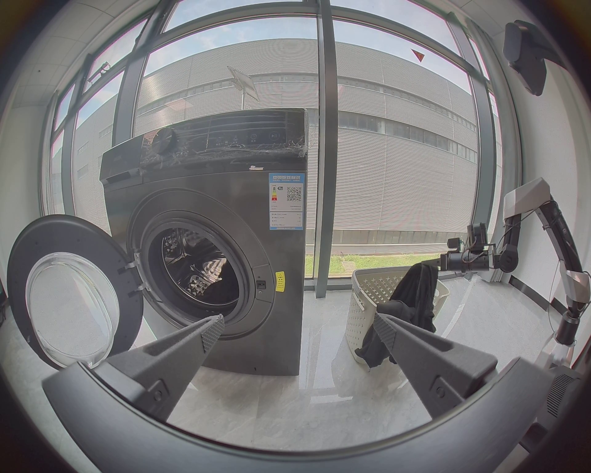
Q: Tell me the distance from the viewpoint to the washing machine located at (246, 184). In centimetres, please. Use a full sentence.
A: The washing machine located at (246, 184) sits 29.0 cm from the camera.
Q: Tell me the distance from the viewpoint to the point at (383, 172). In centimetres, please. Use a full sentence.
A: The point at (383, 172) sits 88.3 cm from the camera.
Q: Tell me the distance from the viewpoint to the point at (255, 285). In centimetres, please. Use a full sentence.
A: The point at (255, 285) sits 36.9 cm from the camera.
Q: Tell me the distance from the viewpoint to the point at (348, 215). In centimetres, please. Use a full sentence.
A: The point at (348, 215) sits 98.1 cm from the camera.
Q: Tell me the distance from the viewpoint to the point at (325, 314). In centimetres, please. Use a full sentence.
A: The point at (325, 314) sits 86.4 cm from the camera.
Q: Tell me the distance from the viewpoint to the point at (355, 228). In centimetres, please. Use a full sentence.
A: The point at (355, 228) sits 100.8 cm from the camera.
